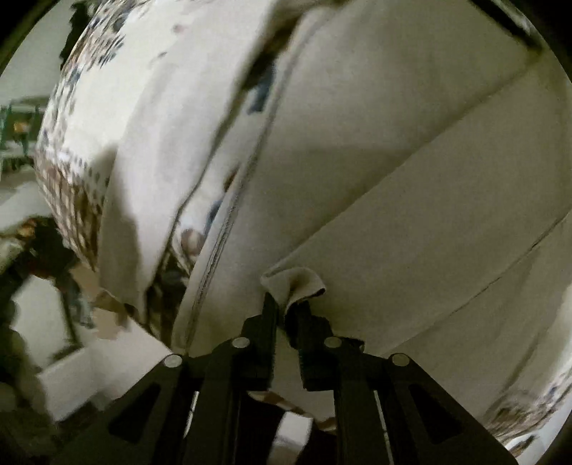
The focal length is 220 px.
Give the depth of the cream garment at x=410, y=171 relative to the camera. 0.102 m
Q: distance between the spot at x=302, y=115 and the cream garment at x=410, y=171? 0.070 m
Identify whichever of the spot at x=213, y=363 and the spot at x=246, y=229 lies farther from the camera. the spot at x=246, y=229
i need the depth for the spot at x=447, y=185 0.100 m
